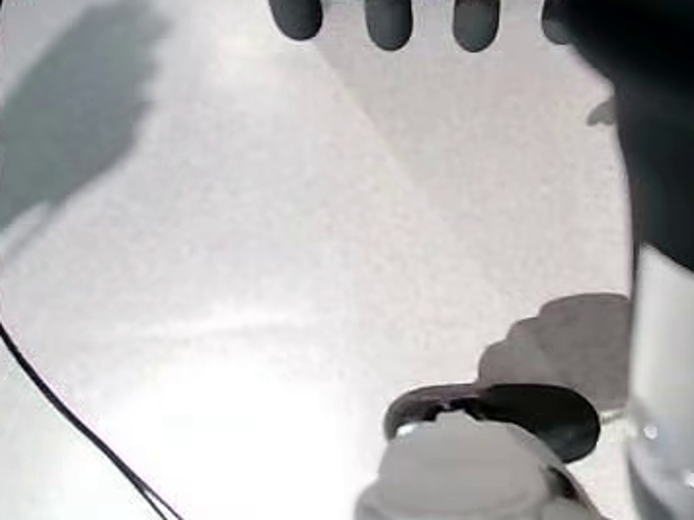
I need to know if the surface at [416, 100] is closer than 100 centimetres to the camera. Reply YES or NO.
YES
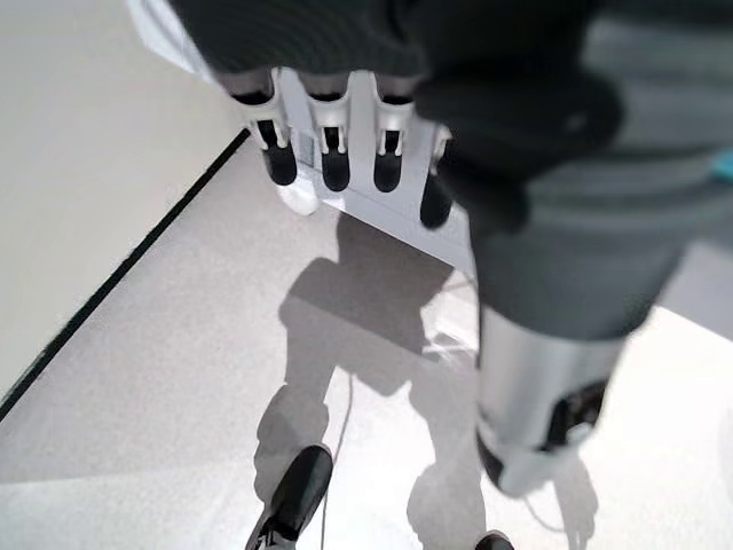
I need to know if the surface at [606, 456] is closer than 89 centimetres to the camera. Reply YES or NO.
YES
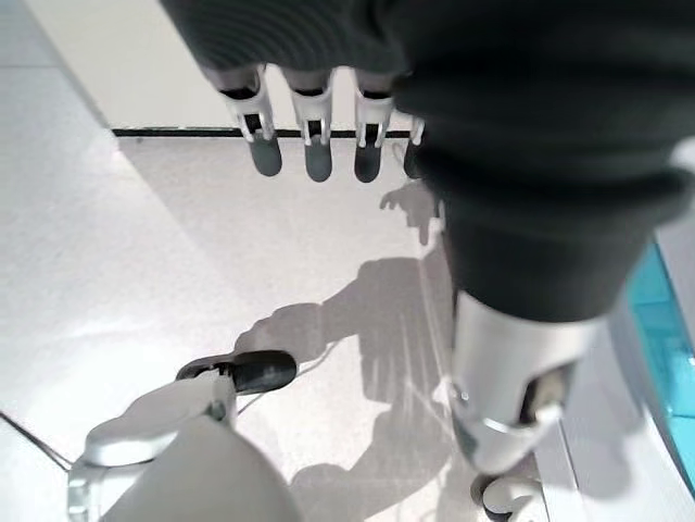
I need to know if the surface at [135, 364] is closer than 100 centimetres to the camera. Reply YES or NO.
YES
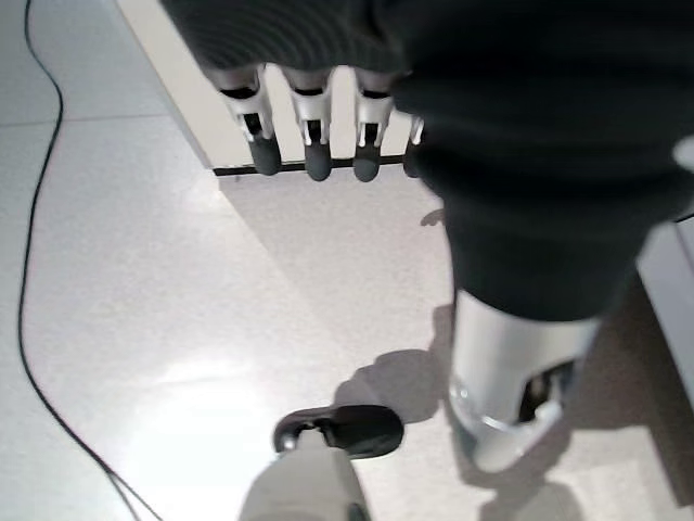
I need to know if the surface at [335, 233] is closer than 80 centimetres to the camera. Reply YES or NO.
YES
